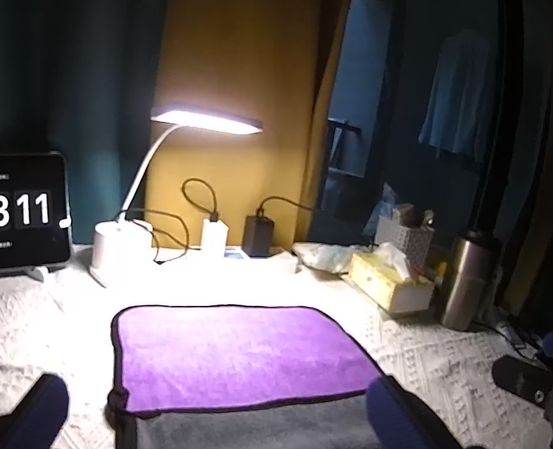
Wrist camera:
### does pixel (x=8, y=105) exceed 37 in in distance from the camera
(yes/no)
No

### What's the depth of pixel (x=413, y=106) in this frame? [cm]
Around 219.4 cm

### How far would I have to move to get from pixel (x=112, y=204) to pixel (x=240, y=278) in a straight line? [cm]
Around 25.2 cm

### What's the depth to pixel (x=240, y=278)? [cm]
Around 58.7 cm

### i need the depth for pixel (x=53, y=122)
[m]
Around 0.474 m

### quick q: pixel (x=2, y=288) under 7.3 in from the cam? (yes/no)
No

